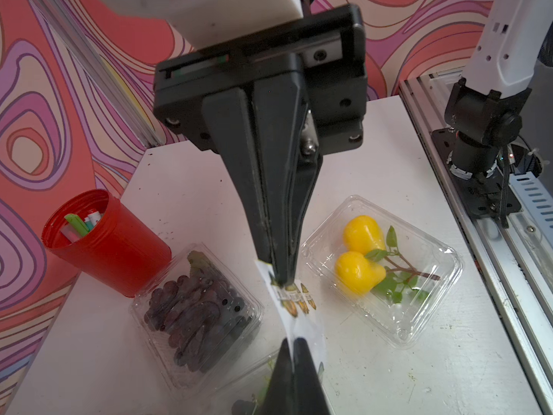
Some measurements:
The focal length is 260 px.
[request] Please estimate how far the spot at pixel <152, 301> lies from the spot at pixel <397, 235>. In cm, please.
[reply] About 35 cm, straight-line.
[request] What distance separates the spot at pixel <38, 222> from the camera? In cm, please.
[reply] The depth is 53 cm.
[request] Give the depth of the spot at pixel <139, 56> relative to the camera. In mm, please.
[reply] I'd say 658 mm.
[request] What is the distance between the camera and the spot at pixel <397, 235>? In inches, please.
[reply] 13 in from the camera.
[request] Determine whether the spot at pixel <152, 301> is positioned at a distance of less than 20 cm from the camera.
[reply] Nope.
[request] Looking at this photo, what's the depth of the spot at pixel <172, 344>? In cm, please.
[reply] About 34 cm.
